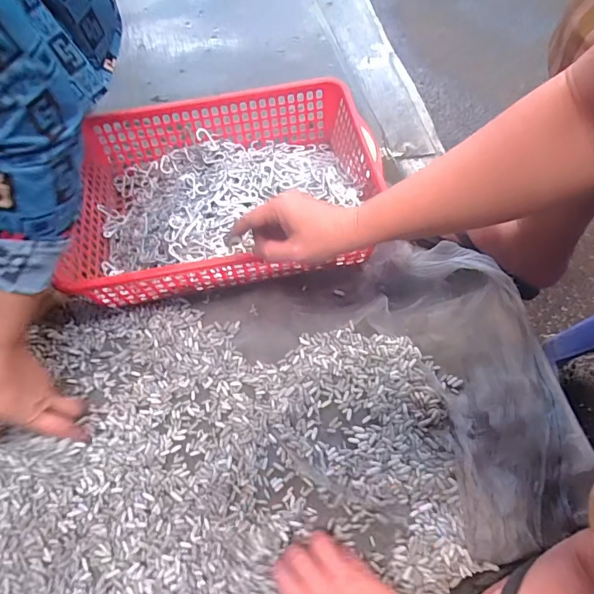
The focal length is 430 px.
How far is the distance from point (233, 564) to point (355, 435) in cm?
17.6

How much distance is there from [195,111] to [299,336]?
36.1cm

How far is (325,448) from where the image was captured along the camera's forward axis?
47.1cm

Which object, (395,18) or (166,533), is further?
(395,18)

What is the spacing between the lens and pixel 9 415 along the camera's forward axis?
16.32 inches

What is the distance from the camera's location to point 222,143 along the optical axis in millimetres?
663

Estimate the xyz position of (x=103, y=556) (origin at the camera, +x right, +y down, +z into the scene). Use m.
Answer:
(-0.193, 0.259, 0.429)

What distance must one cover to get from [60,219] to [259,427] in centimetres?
29.0

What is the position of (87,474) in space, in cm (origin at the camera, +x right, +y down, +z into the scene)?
(-21.7, 18.4, 44.7)

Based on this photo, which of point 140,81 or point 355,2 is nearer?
point 140,81

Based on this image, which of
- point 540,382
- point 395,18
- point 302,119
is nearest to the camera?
point 540,382

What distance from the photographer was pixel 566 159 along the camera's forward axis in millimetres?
302

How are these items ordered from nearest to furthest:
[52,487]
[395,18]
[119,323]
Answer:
[52,487] → [119,323] → [395,18]

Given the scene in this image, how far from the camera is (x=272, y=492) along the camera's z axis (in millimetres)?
456

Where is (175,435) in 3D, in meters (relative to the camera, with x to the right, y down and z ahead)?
(-0.137, 0.157, 0.486)

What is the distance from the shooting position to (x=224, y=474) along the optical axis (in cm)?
45.4

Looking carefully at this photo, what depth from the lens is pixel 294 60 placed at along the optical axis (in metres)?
0.812

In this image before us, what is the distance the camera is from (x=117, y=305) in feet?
1.814

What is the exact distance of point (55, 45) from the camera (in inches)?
17.67

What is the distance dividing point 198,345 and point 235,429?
11.4 cm

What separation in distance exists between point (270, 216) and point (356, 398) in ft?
0.772

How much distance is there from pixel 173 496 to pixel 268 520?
10.3cm

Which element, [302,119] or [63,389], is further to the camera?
[302,119]
